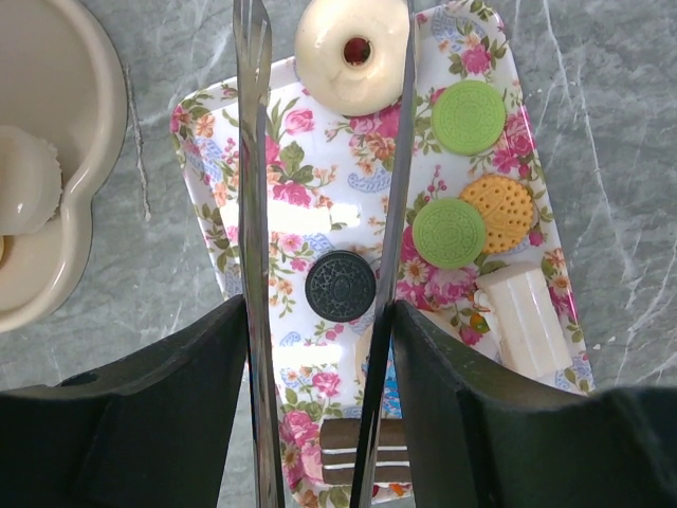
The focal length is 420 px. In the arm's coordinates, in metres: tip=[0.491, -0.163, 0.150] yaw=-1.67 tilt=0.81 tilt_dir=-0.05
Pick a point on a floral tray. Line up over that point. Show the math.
Floral tray: pixel (330, 161)
Where the gripper would land: (339, 271)
Offset right in the image ≈ -0.007 m
Offset up in the image ≈ 0.071 m
Image right, in the arm's axes = (cos(yaw), sin(yaw)) = (cos(-1.67), sin(-1.67)) = (-0.099, -0.995)
Image up, in the arm's axes = (-sin(yaw), cos(yaw)) = (0.995, -0.099)
Move = offset right × image right + offset up × image up = -0.007 × (-0.099, -0.995) + 0.071 × (0.995, -0.099) = (0.071, 0.000) m
Goal = tip + move = (0.491, -0.163) + (0.071, 0.000) = (0.562, -0.163) m
Length of the move = √(0.071² + 0.000²) = 0.071 m
Already lined up (within 0.02 m)? 0.071 ≥ 0.02, so no
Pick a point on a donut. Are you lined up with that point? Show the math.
Donut: pixel (351, 41)
Where the gripper would land: (339, 271)
Offset right in the image ≈ 0.007 m
Offset up in the image ≈ 0.130 m
Image right, in the arm's axes = (cos(yaw), sin(yaw)) = (cos(-1.67), sin(-1.67)) = (-0.099, -0.995)
Image up, in the arm's axes = (-sin(yaw), cos(yaw)) = (0.995, -0.099)
Move = offset right × image right + offset up × image up = 0.007 × (-0.099, -0.995) + 0.130 × (0.995, -0.099) = (0.129, -0.020) m
Goal = tip + move = (0.491, -0.163) + (0.129, -0.020) = (0.620, -0.183) m
Length of the move = √(0.129² + (-0.020)²) = 0.131 m
Lined up (within 0.02 m)? 0.131 ≥ 0.02, so no
